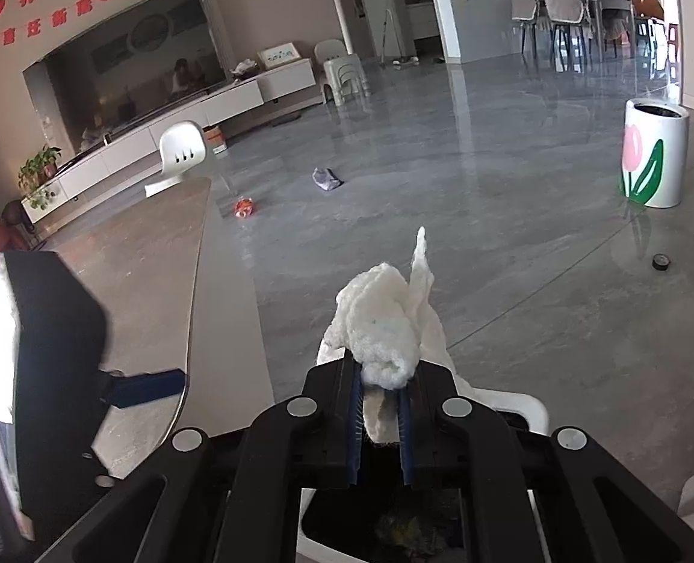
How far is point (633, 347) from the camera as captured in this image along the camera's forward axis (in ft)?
1.728

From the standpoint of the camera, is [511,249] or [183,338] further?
[511,249]

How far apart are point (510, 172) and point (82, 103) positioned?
2.882 meters

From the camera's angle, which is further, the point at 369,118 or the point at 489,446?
the point at 369,118

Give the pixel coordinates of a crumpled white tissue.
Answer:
[387, 333]

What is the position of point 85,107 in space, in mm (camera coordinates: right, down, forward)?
(-2023, -1231, 2032)

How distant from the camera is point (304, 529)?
10.89 inches

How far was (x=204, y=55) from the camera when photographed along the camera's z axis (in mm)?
2191

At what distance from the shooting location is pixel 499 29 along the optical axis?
9.421 feet

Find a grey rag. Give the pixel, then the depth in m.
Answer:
[327, 180], 1.435 m

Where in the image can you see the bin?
[531, 405]

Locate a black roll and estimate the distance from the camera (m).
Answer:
[661,261], 0.633 m

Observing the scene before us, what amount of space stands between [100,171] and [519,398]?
2.957m

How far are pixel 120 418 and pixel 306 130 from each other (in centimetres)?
229.1

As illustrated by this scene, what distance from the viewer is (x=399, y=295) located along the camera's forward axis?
0.354 ft

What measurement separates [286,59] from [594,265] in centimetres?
260.9

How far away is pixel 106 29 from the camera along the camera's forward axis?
178.8cm

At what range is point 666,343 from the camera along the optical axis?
0.495m

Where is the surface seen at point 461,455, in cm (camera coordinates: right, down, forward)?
(2.2, 3.6, 6.6)

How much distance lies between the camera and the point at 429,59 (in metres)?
3.504

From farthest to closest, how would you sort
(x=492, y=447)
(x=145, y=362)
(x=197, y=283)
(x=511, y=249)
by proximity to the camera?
(x=511, y=249) → (x=197, y=283) → (x=145, y=362) → (x=492, y=447)
